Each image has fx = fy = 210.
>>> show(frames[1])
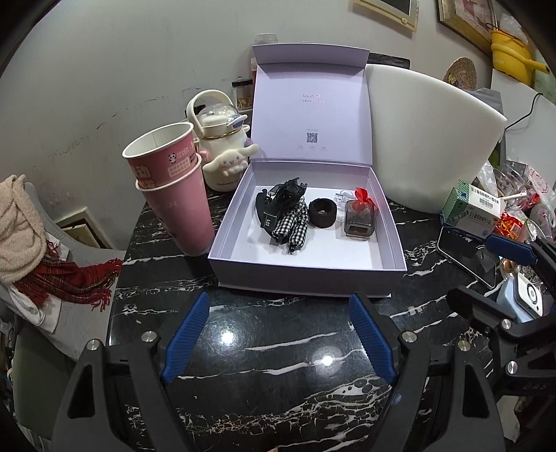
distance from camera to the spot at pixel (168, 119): 487 millimetres
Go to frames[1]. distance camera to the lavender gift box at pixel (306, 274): 221 millimetres
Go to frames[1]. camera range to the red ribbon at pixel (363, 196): 310 millimetres
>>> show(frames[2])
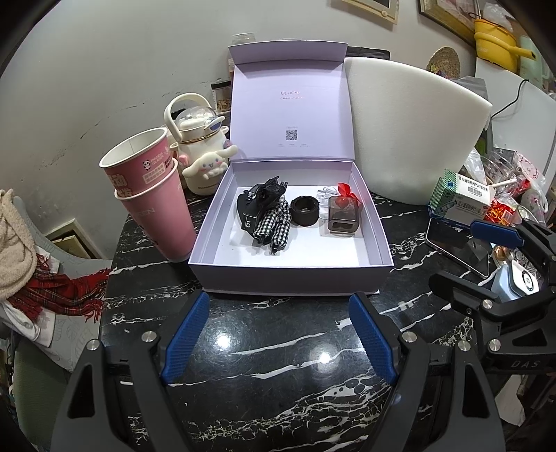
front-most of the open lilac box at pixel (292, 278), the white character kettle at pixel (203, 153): the open lilac box
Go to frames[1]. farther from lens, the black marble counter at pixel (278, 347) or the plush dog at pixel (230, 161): the plush dog
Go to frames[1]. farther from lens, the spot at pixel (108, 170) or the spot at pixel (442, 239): the spot at pixel (108, 170)
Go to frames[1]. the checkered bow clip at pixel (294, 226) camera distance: 309 millimetres
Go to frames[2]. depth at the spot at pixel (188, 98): 306 millimetres
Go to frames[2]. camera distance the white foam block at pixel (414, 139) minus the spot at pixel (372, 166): -77 millimetres
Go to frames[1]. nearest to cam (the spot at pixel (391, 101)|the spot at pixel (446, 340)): the spot at pixel (446, 340)
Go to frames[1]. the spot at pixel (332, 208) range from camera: 319 millimetres
